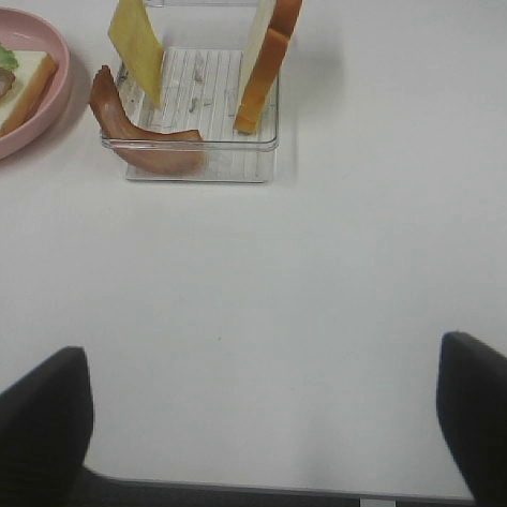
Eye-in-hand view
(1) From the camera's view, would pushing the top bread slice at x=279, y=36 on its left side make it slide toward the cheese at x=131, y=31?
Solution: no
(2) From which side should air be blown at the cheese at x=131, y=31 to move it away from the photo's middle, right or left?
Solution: right
